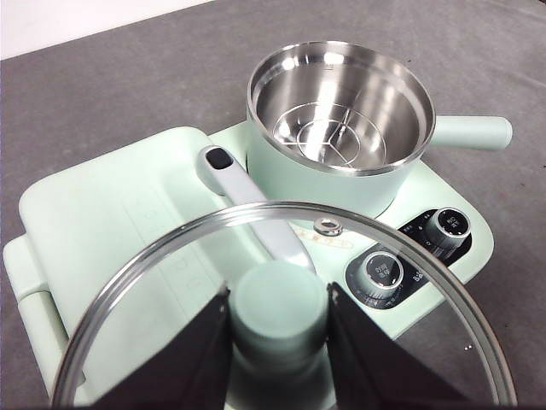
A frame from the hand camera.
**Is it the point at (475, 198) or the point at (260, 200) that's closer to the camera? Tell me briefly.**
Closer: the point at (260, 200)

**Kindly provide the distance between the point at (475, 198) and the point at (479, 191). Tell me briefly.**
Approximately 14 mm.

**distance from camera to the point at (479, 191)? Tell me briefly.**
Roughly 464 mm.

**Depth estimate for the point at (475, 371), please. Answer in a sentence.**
It's 343 mm away.

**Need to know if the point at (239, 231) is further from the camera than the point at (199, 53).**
no

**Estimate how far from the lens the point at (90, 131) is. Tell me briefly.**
About 465 mm.

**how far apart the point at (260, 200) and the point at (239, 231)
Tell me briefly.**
Approximately 40 mm.

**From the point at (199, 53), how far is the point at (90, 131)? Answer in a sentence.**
I'd say 201 mm.

